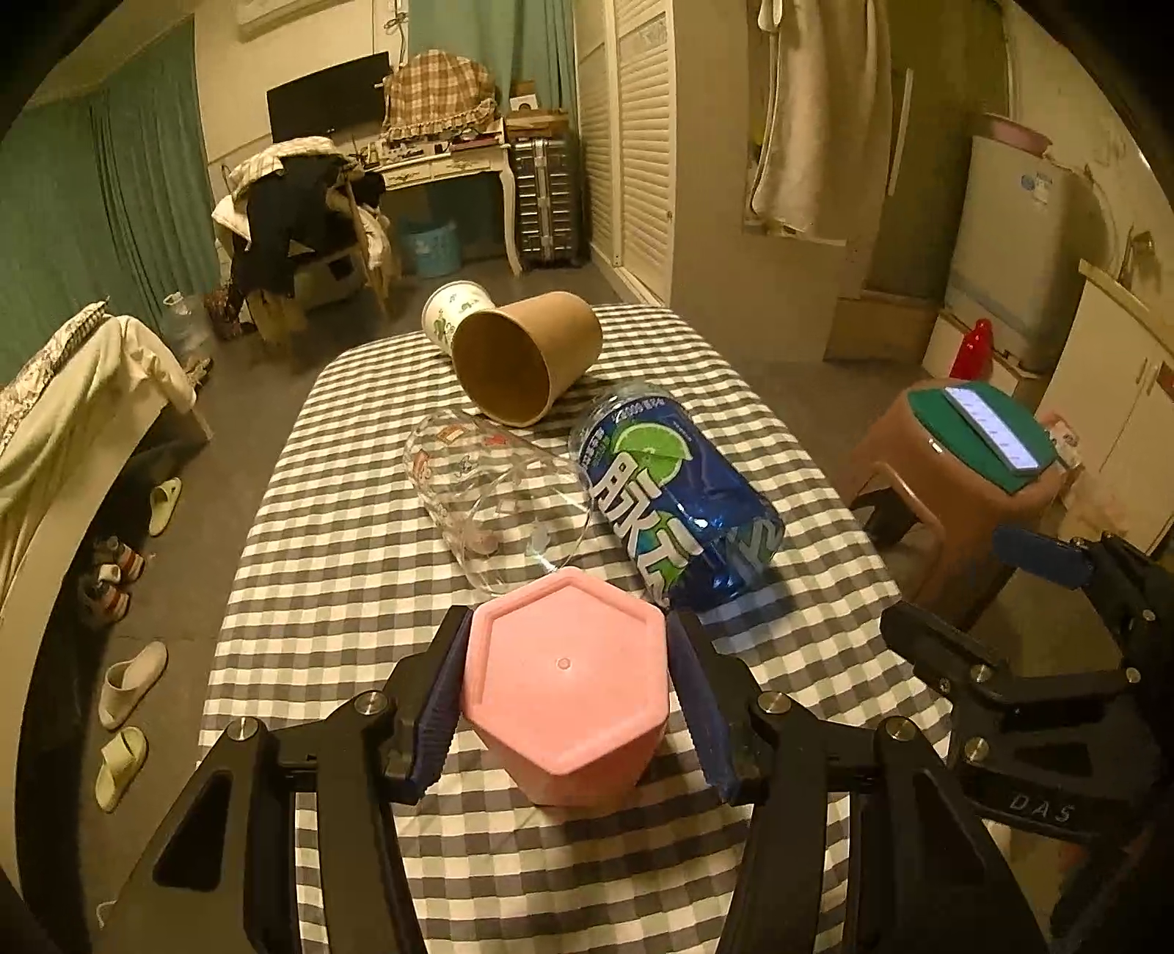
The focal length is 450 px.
**After a quarter turn counterclockwise, is the white cup seen at <454, 299> below or above the blue bottle seen at <698, 531>?**
Below

**Of the blue bottle seen at <698, 531> or the brown paper cup seen at <515, 356>, which one would someone be wrong to call the one on the right in this photo?**
The brown paper cup

